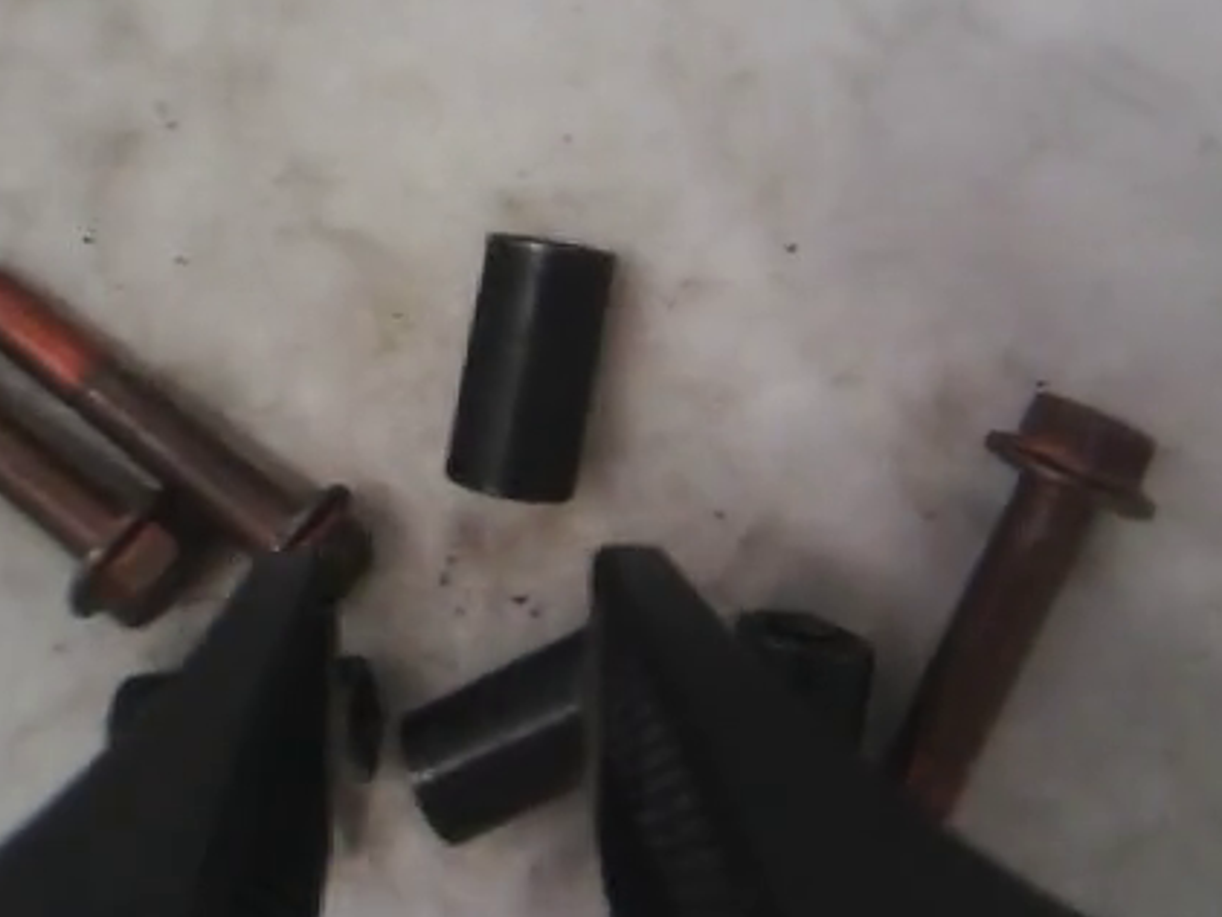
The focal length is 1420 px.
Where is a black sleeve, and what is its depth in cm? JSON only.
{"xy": [506, 738], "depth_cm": 18.1}
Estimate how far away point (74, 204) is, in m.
0.21
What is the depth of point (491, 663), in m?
0.20
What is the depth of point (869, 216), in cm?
19.1
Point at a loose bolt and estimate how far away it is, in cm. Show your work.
Pixel: (1014, 584)
Endpoints: (897, 733), (1110, 417)
Span in the image = √((1110 - 897)² + (733 - 417)²) = 381 px
Real span ≈ 4.8 cm
Distance from the camera = focal length · real span / span in the image = 1420 · 4.8 / 381 = 17.9 cm
